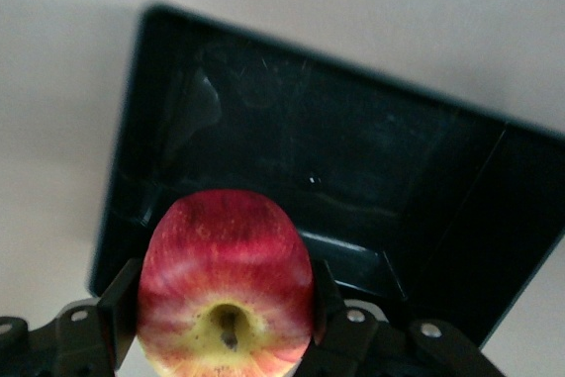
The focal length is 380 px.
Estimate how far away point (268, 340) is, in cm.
13.1
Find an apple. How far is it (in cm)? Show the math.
Position in the image: (225, 310)
Edge pixels: (140, 282), (313, 282)
Span in the image = 313 - 140 = 173 px
Physical span ~ 6.0 cm
Depth = focal length * physical span / span in the image = 380 * 6.0 / 173 = 13.2 cm
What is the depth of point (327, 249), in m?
0.40
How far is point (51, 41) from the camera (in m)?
0.35
